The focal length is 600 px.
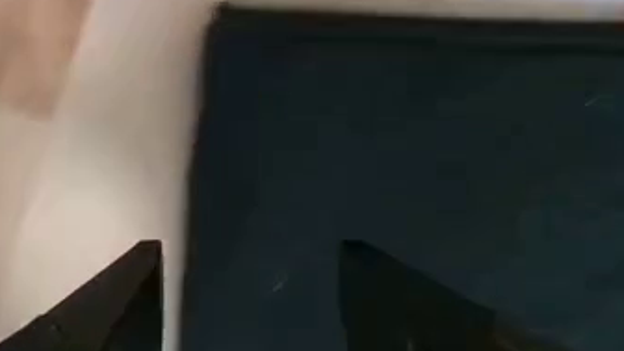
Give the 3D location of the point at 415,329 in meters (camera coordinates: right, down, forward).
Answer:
(0.013, 0.020, 0.080)

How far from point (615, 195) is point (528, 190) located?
0.021 meters

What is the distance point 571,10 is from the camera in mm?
127

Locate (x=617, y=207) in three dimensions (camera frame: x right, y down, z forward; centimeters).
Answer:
(6.8, 0.7, 15.0)

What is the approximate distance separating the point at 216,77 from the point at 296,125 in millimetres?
19

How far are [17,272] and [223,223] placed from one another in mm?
46

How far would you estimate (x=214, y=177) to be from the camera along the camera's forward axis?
122 millimetres

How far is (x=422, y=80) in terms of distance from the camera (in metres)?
0.123

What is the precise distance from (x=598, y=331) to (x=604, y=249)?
0.027 meters

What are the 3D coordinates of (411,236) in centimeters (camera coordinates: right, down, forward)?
(2.1, 1.4, 14.1)

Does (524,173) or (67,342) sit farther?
(524,173)

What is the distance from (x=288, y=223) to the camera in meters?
0.132

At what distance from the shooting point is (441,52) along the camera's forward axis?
122 millimetres

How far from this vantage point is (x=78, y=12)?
0.322 ft

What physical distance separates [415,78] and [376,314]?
5.1 cm

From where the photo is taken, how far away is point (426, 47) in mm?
120

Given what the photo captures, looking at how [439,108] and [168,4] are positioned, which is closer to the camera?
[168,4]

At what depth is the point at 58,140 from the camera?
0.109 meters

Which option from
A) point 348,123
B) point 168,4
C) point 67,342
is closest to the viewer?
point 67,342

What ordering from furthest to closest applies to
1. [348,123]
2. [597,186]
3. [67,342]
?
[597,186] > [348,123] > [67,342]

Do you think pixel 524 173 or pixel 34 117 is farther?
pixel 524 173

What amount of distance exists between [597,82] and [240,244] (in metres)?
0.081

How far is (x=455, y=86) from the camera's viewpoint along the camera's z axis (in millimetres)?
126
